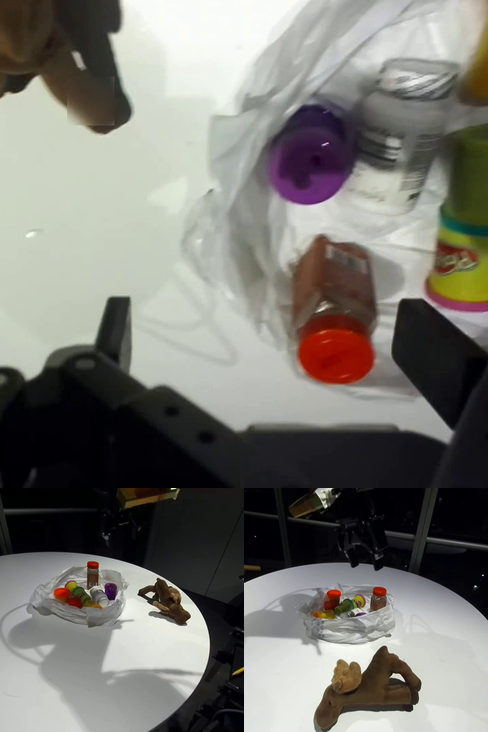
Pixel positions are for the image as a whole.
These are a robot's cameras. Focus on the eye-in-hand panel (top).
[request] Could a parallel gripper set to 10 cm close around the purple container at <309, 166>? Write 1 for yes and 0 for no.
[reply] 1
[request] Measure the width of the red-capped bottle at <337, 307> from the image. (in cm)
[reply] About 5.3 cm.
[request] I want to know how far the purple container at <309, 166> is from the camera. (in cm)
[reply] Approximately 28.7 cm.
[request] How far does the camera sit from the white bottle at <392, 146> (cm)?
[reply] The white bottle at <392, 146> sits about 28.3 cm away.
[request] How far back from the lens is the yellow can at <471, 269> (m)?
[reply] The camera is 0.314 m from the yellow can at <471, 269>.
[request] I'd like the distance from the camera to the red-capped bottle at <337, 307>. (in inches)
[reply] Roughly 11.9 in.
